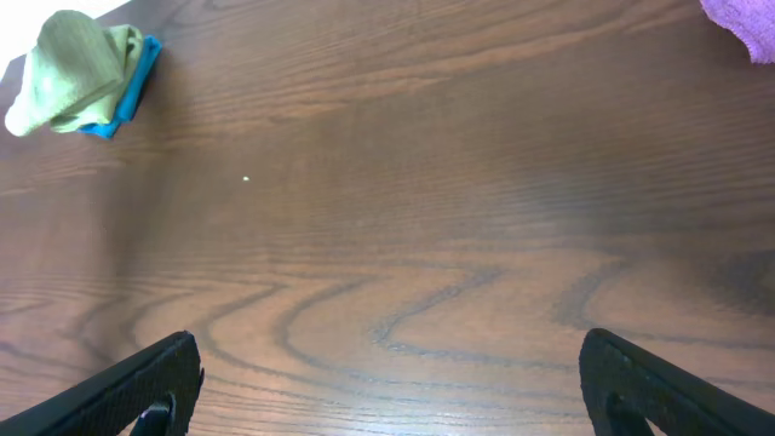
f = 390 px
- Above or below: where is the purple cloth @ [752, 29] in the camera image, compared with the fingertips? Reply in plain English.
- In the camera image, the purple cloth @ [752, 29] is above the fingertips.
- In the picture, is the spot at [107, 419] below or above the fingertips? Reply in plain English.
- In the picture, the spot at [107, 419] is below the fingertips.
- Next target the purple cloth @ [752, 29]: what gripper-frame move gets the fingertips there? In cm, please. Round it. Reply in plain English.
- To touch the purple cloth @ [752, 29], the robot must shift its gripper 24 cm to the right, 8 cm up and 21 cm forward.
